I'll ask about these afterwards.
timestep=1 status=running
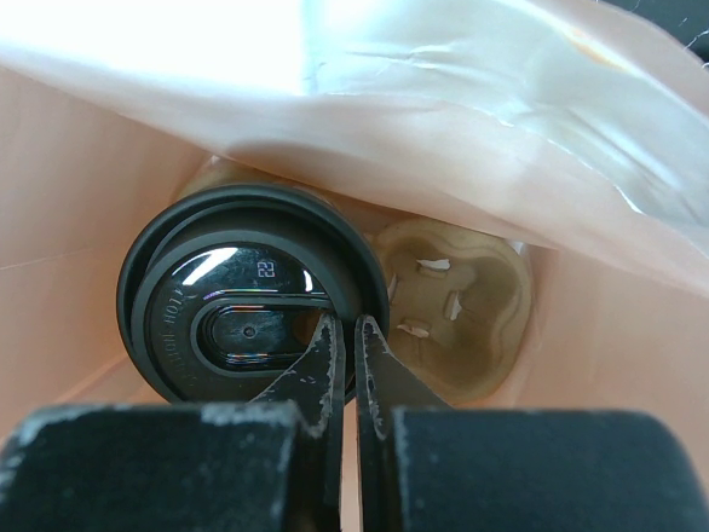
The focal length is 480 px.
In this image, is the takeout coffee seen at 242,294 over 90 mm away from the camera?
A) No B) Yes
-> B
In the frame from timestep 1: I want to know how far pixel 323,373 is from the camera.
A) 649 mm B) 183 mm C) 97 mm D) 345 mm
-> C
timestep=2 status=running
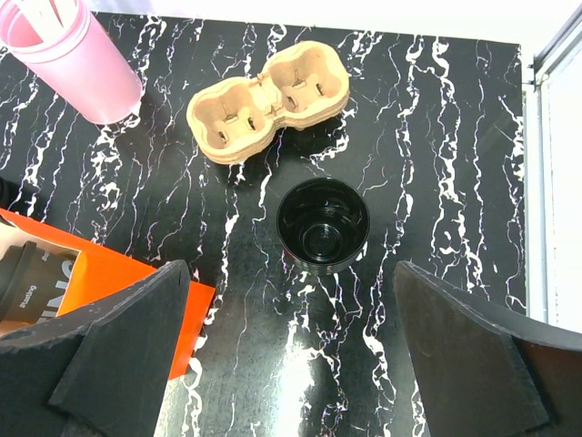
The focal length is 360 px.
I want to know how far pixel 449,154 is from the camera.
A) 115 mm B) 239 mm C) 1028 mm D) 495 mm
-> D
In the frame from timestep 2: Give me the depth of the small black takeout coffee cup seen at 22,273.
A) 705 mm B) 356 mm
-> B
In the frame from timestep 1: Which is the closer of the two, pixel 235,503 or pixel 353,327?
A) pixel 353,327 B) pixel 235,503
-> B
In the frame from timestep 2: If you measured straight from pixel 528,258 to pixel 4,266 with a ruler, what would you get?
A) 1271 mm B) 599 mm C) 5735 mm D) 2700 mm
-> B
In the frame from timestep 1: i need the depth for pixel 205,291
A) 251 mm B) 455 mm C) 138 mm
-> C
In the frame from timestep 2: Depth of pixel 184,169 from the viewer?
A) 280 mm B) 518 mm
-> B
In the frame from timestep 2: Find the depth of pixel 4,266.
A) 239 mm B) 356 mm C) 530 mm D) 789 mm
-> B
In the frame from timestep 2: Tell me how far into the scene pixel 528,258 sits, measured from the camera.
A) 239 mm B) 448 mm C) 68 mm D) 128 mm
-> B
